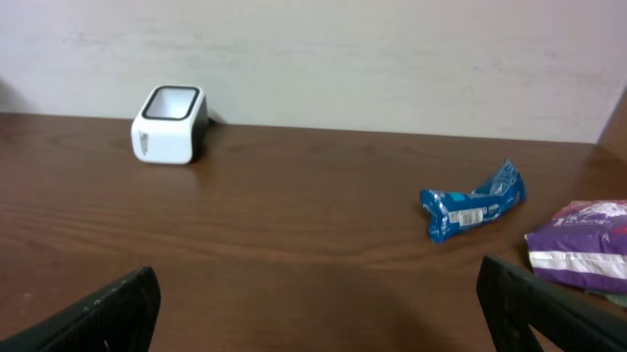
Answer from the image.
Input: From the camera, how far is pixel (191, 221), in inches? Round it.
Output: It's roughly 15 inches from the lens.
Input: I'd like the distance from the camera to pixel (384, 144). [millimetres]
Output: 570 millimetres from the camera.
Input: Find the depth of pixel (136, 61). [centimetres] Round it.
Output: 56 centimetres or so.
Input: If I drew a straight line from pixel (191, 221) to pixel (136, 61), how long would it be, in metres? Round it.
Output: About 0.36 metres.
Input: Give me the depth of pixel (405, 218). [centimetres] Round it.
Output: Looks like 39 centimetres.
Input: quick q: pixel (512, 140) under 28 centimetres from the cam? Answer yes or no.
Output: no
